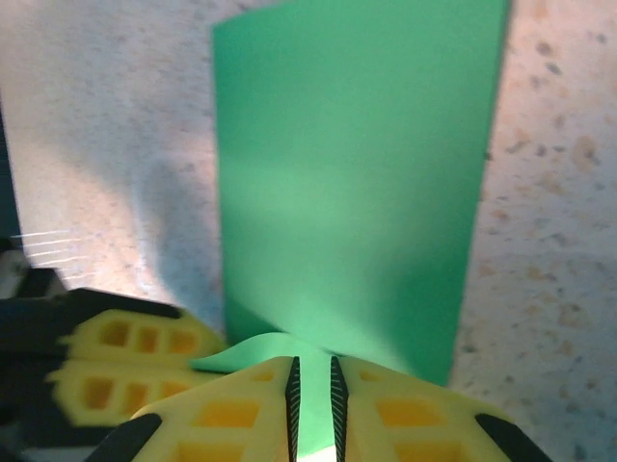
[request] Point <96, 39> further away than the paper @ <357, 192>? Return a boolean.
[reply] True
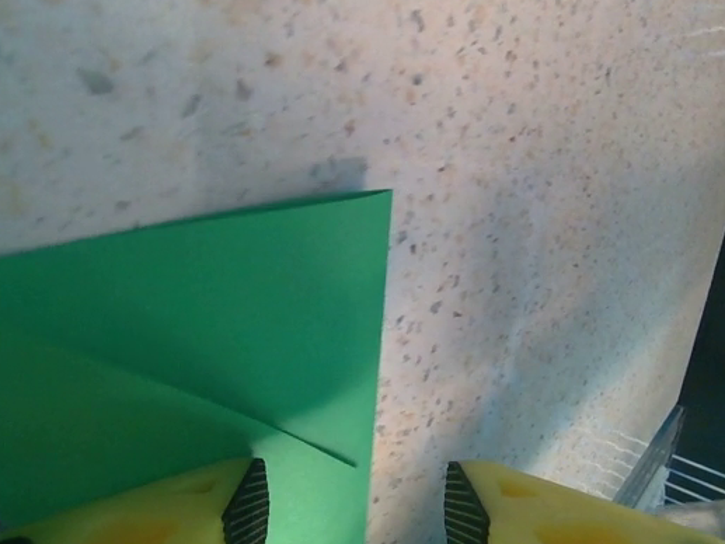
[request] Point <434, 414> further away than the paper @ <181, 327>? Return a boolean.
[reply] True
